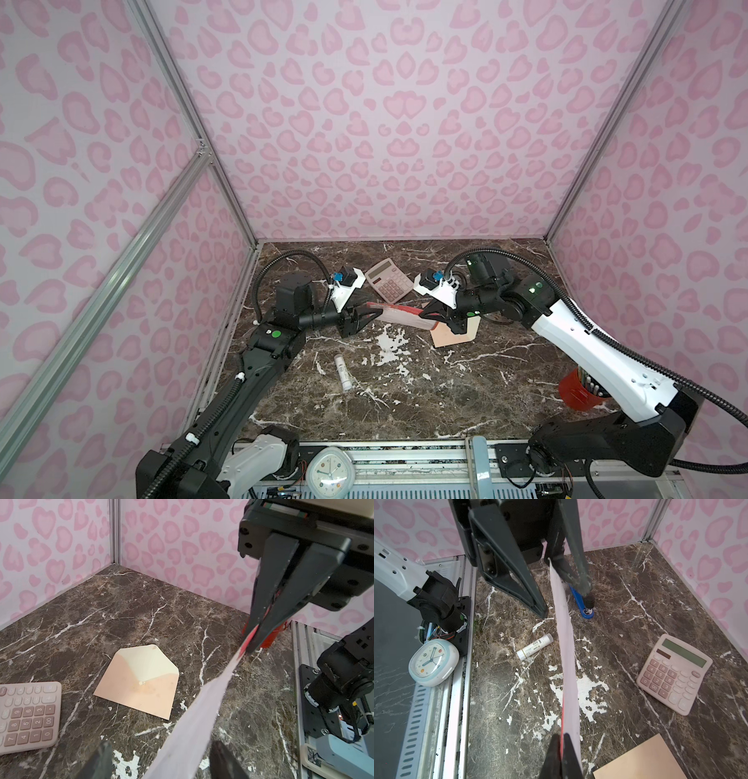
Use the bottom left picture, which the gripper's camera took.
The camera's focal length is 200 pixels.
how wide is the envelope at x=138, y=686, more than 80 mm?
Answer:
yes
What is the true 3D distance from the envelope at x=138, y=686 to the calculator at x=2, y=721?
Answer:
approx. 240 mm
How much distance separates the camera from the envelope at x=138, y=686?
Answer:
approx. 444 mm
